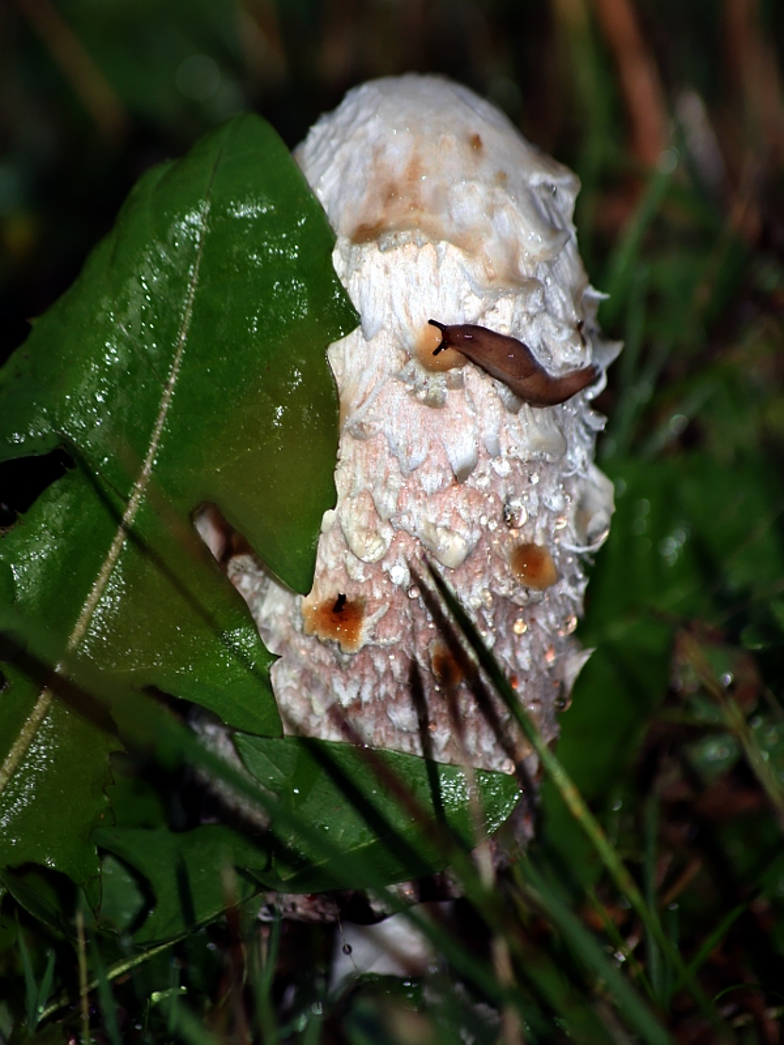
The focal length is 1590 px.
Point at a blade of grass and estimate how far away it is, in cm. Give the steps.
Location: (574, 800)
Edge pixels: (429, 564), (723, 1035)
Apparent size = √((723 − 429)² + (1035 − 564)²) = 555 px
True size ≈ 6.9 cm
Distance = focal length × true size ÷ apparent size = 1590 × 6.9 ÷ 555 = 19.8 cm
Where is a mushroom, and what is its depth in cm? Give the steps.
Location: (443, 430)
Edge pixels: (427, 754), (459, 90)
Apparent size = √((459 − 427)² + (754 − 90)²) = 665 px
True size ≈ 8.5 cm
Distance = focal length × true size ÷ apparent size = 1590 × 8.5 ÷ 665 = 20.3 cm
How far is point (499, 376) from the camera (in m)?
0.197
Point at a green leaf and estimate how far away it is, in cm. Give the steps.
Location: (369, 810)
Edge pixels: (256, 779), (505, 818)
Apparent size = √((505 − 256)² + (818 − 779)²) = 252 px
True size ≈ 3.2 cm
Distance = focal length × true size ÷ apparent size = 1590 × 3.2 ÷ 252 = 20.2 cm
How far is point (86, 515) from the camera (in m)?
0.204
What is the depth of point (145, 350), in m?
0.202
